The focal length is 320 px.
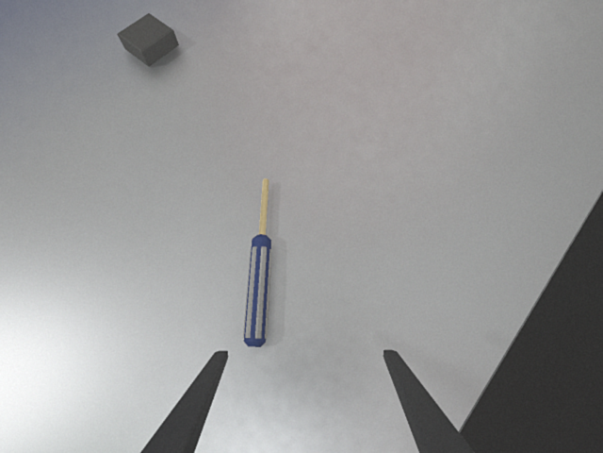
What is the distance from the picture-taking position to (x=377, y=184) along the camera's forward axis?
0.249m

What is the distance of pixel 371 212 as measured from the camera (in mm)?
240

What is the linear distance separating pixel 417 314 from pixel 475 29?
292mm

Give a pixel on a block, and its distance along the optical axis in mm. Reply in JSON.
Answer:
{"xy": [148, 39], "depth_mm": 272}

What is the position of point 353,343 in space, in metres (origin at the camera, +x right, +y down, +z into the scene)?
(0.034, 0.076, 0.206)

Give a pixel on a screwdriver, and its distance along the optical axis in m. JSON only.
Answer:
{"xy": [258, 281], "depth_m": 0.204}

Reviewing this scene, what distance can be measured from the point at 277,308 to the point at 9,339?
0.168 m

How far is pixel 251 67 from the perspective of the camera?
0.943 ft

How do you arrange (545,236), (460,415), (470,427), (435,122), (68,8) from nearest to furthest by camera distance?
(460,415) → (545,236) → (435,122) → (68,8) → (470,427)

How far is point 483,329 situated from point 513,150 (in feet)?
0.505

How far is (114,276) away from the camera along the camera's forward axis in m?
0.215

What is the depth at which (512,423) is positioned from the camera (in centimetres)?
77.1

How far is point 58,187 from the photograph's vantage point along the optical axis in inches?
9.34

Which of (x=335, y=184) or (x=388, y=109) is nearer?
(x=335, y=184)

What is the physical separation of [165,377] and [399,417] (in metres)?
0.144

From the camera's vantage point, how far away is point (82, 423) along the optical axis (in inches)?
7.25

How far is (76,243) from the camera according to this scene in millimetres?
222

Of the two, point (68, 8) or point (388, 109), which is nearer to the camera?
point (388, 109)

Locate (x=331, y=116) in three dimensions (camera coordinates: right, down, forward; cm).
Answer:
(2.5, -9.4, 27.1)
